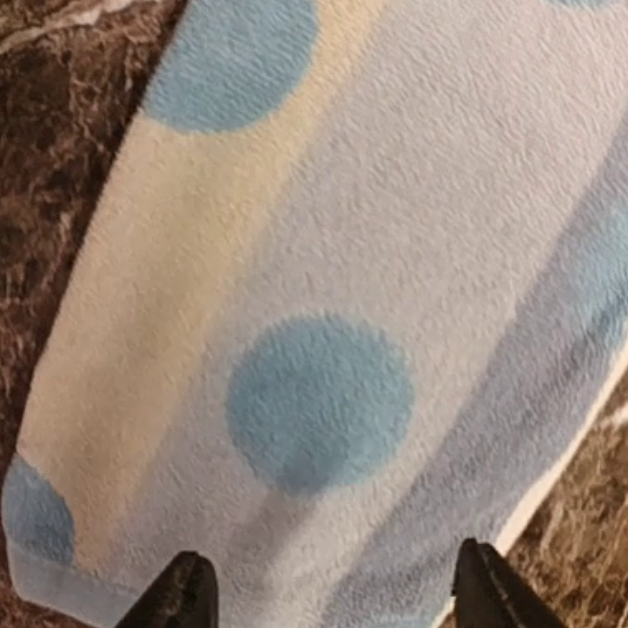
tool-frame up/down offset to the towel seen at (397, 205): 2 inches up
